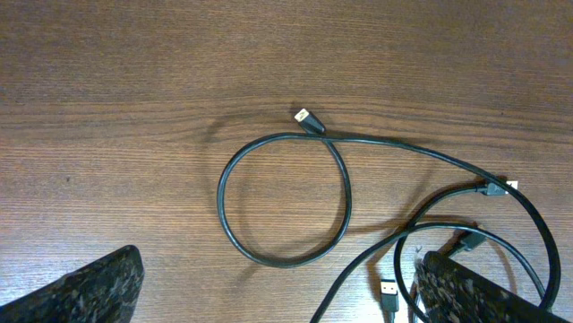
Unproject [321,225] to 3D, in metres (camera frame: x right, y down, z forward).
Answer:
(0.031, 0.058, 0.264)

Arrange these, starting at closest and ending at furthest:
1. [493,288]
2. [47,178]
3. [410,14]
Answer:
1. [493,288]
2. [47,178]
3. [410,14]

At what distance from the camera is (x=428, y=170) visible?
0.274 meters

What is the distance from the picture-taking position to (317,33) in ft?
0.878

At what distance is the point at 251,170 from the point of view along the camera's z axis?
0.260 meters

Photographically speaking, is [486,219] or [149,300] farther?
[486,219]

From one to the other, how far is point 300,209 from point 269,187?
3.5 centimetres

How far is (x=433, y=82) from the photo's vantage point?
10.85 inches

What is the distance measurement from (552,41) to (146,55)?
39.0 cm

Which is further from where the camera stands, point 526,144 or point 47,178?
point 526,144

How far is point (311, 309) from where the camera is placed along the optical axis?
0.263 metres

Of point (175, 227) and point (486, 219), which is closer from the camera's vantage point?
point (175, 227)

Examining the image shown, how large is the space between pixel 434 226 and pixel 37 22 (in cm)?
39.5

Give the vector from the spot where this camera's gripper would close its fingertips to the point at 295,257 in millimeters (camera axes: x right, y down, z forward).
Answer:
(9, 52, 167)

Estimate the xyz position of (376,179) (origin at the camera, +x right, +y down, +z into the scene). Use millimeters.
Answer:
(83, 16, 269)

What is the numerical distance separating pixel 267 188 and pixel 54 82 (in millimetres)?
205

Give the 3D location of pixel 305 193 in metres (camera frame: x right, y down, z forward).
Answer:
(0.017, 0.028, 0.264)

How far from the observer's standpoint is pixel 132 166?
0.252 meters

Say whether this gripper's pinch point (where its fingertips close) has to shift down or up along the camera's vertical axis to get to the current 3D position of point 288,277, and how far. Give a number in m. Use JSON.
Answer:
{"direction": "down", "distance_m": 0.070}

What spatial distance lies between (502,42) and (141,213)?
0.376 metres

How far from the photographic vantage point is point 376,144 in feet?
0.880

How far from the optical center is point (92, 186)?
24.9cm

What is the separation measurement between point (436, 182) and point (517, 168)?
85mm

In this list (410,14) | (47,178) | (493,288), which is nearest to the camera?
(493,288)

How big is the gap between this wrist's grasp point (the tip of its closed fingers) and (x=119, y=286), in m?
0.048

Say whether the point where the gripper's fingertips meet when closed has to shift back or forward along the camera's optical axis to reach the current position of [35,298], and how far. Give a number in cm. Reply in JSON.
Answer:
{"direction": "back", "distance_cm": 3.5}

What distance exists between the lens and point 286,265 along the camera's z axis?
25.9 centimetres
